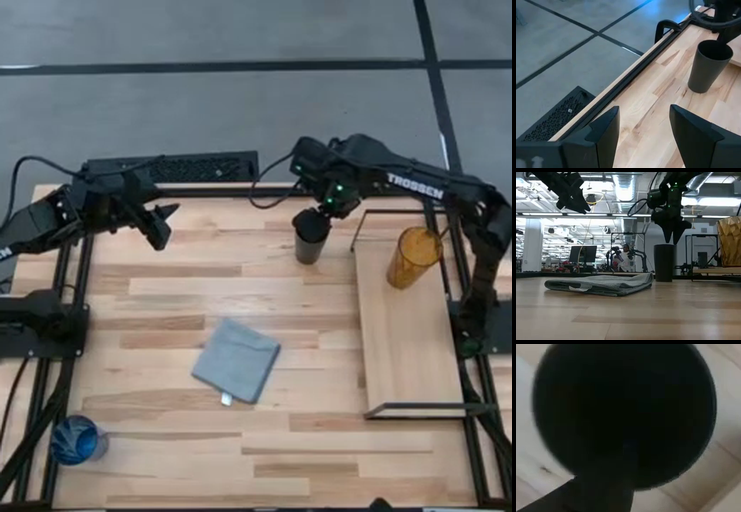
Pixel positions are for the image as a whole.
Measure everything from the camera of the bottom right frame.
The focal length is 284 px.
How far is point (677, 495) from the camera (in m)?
0.273
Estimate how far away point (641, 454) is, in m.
0.124
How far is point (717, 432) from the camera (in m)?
0.257
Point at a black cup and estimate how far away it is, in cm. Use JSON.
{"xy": [625, 402], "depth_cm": 11.9}
